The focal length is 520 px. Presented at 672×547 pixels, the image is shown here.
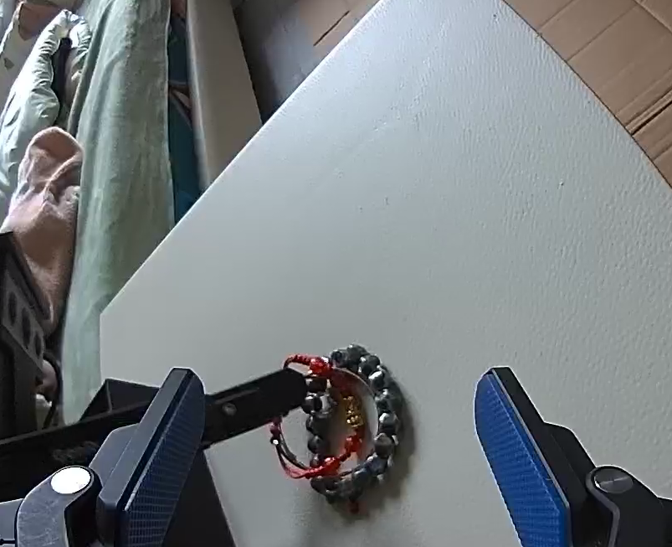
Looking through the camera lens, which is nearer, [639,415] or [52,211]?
[639,415]

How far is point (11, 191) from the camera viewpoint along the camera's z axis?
0.85 meters

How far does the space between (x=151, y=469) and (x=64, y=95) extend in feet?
3.32

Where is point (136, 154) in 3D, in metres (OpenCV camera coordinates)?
(-0.278, -0.163, 0.667)

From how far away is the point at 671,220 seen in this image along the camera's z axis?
14.0 centimetres

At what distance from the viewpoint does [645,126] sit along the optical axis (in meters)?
0.55

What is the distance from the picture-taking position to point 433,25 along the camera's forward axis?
242 millimetres

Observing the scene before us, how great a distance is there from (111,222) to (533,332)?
1.723ft

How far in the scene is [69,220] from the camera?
0.60 m

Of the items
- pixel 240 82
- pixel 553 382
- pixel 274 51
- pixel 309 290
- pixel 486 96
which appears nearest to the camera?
pixel 553 382

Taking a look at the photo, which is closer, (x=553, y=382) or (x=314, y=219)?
(x=553, y=382)

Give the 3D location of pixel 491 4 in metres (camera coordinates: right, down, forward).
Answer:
(0.075, -0.128, 0.215)

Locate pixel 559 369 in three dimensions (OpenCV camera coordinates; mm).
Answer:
(75, 33, 161)

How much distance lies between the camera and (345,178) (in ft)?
0.87

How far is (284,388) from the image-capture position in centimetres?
21.5

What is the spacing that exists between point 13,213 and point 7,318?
569 mm

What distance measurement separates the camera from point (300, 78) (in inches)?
45.01

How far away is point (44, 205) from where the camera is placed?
60.2 cm

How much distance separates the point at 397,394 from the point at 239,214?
17.4cm

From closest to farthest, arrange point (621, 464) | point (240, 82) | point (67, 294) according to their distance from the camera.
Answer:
point (621, 464)
point (67, 294)
point (240, 82)

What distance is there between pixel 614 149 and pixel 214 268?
0.837 ft

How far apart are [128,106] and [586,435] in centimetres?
75.5
